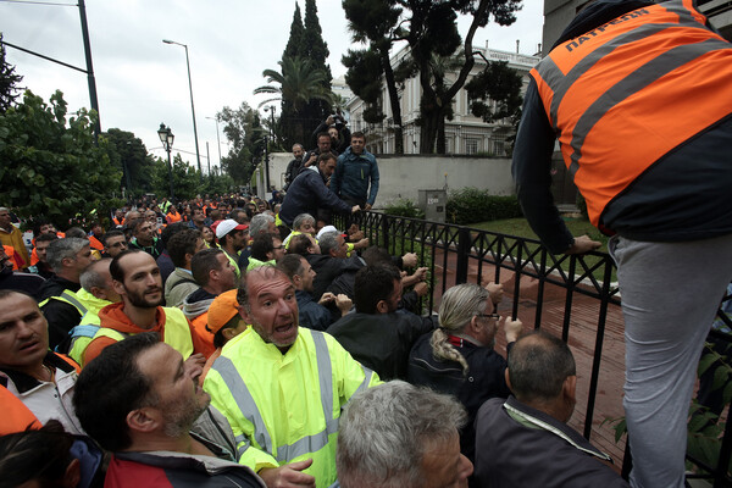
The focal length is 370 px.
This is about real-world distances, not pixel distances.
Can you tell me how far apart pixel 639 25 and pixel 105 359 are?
231cm

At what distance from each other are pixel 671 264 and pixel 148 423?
1933mm

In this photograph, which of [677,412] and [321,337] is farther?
[321,337]

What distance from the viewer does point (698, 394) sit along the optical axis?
7.13 feet

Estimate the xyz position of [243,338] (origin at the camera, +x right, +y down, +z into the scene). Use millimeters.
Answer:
(-717, 553, 2135)

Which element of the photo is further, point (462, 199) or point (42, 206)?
point (462, 199)

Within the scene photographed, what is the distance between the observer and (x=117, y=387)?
1.38 meters

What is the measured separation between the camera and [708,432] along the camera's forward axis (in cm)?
152

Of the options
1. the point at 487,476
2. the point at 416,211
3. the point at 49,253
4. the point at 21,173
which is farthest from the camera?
the point at 416,211

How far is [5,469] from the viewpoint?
106 cm

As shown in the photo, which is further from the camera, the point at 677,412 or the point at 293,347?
the point at 293,347

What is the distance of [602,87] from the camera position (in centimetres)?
120

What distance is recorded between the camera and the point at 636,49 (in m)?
1.19

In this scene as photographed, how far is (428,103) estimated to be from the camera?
23328mm

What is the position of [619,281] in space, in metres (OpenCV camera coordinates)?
(0.95, 0.14, 1.37)

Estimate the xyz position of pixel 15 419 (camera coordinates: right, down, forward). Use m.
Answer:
(-1.41, 0.70, 1.46)

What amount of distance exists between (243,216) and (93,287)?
5556mm

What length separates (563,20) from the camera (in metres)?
13.2

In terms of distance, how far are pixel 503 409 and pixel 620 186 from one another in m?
1.02

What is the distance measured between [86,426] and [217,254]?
87.9 inches

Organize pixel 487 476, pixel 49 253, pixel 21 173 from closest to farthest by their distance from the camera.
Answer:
pixel 487 476, pixel 49 253, pixel 21 173

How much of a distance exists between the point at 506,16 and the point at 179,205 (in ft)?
70.5

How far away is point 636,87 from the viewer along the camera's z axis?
114 cm
